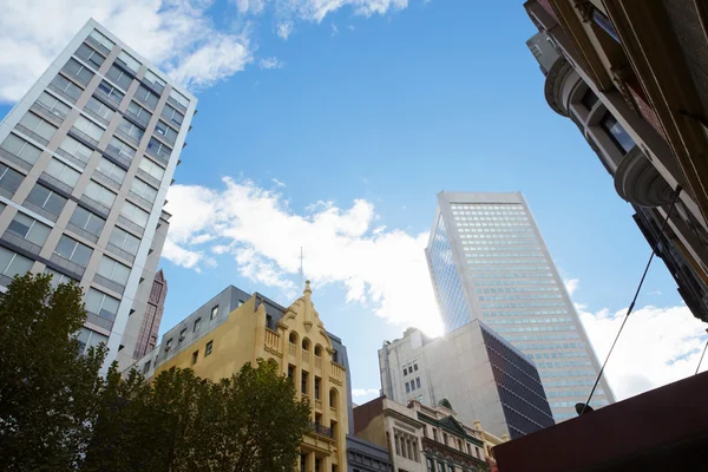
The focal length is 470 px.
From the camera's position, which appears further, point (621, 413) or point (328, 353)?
point (328, 353)

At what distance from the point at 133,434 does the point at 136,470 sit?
1.38 metres

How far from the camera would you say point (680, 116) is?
7781 millimetres

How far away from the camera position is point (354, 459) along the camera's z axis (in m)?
34.8

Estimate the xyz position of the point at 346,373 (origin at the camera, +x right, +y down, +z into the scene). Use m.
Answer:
(-0.65, 11.73, 40.16)

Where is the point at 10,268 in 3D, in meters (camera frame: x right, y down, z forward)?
(-22.43, 2.12, 30.69)

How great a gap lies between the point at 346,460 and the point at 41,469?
77.8 feet

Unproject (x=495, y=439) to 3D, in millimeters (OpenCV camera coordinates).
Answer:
(16572, 23923, 55312)

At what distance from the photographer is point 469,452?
161ft

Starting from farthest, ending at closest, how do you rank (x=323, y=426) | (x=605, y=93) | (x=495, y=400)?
(x=495, y=400), (x=323, y=426), (x=605, y=93)

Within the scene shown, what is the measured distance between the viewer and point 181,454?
1877 centimetres

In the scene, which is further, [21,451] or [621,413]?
[21,451]

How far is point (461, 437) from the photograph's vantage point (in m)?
49.0

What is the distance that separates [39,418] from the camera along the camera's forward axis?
48.8ft

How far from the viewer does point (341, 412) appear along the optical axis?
3622cm

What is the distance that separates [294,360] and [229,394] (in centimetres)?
1448

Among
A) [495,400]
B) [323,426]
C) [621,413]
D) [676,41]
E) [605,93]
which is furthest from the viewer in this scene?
[495,400]

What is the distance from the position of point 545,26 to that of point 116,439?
24.4 meters

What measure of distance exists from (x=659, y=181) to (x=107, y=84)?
162 ft

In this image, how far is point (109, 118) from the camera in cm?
4553

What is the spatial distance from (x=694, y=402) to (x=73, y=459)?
55.8 ft

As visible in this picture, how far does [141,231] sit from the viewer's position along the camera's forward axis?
4147 centimetres
